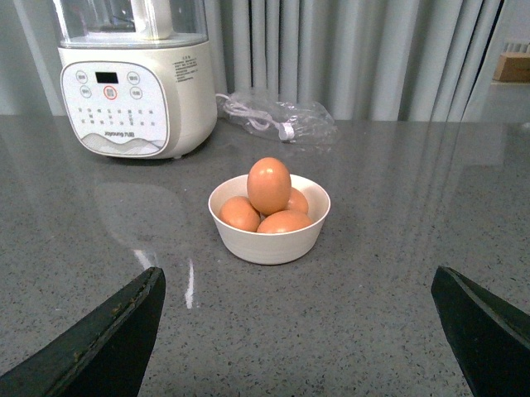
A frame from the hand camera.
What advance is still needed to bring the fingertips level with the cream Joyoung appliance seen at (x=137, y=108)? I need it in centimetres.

37.7

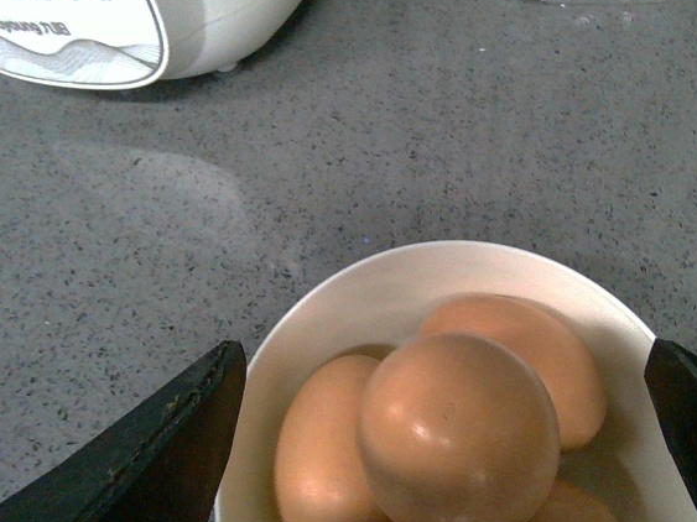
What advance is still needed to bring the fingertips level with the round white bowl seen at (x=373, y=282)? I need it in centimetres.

4.7

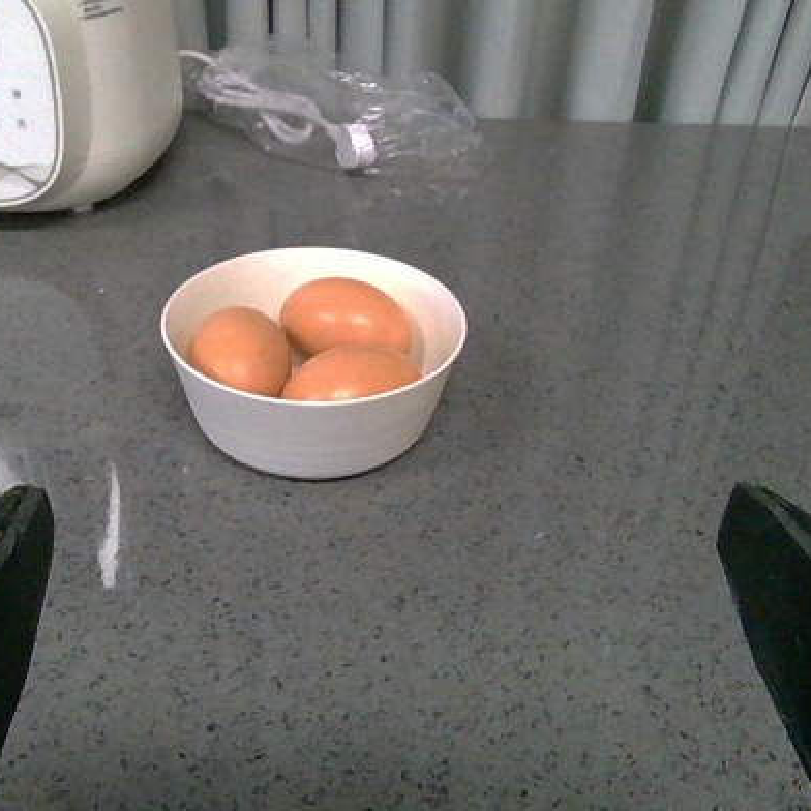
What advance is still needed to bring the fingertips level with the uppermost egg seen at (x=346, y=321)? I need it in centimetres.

22.4

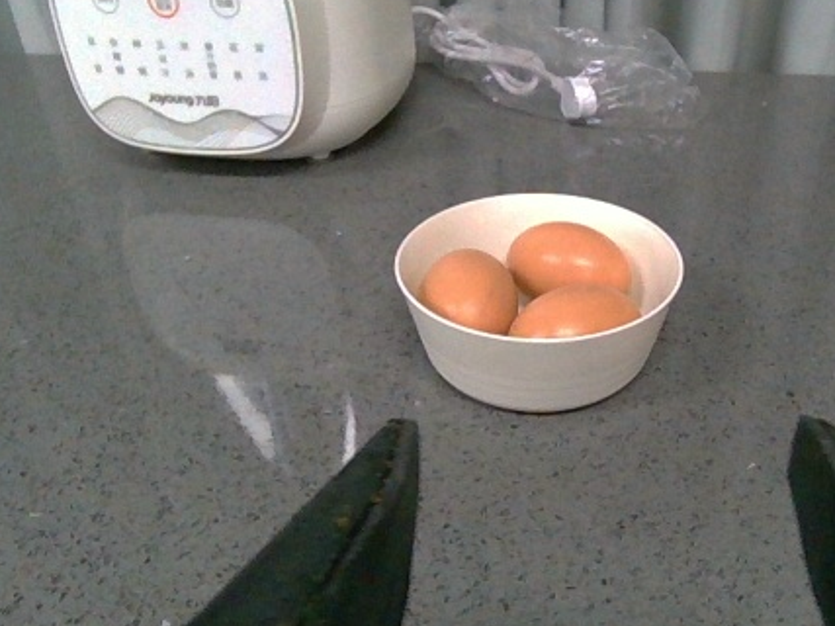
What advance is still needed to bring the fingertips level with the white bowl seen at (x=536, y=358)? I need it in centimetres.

15.3

